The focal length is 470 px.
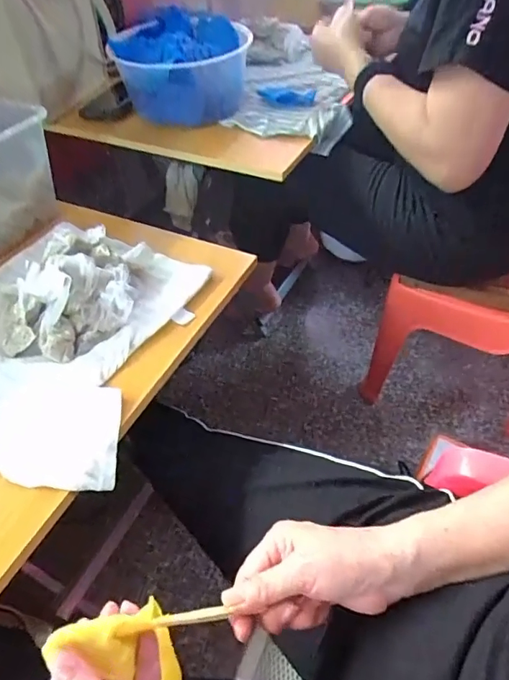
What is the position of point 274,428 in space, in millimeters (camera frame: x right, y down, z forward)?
(45, 194, 1025)

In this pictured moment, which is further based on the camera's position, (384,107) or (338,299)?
(338,299)

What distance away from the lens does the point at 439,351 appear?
1.096 metres

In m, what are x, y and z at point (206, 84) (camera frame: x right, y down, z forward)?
(-0.074, -0.401, 0.754)

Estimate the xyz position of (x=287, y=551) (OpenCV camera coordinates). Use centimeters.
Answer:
(2.4, 15.1, 33.2)

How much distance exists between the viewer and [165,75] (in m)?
0.721

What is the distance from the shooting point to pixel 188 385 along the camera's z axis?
1072 mm

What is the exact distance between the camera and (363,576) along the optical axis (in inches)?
12.26

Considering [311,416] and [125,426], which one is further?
[311,416]

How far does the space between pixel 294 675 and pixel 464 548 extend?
0.755 feet

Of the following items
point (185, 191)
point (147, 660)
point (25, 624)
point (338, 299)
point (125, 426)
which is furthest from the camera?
point (338, 299)

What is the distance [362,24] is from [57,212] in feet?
1.941

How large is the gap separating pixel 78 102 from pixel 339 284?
75.3 cm

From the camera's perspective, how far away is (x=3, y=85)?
81.3cm

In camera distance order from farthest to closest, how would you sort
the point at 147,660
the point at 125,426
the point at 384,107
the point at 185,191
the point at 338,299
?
the point at 338,299 > the point at 185,191 > the point at 384,107 > the point at 125,426 > the point at 147,660

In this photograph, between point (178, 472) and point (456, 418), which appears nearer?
point (178, 472)

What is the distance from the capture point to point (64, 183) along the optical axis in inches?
38.44

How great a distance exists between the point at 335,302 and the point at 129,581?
0.833 m

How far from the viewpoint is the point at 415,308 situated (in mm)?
809

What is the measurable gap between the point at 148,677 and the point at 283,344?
2.971 ft

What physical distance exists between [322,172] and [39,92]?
48.3 centimetres

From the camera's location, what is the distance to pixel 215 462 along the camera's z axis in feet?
2.348

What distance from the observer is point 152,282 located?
589 mm
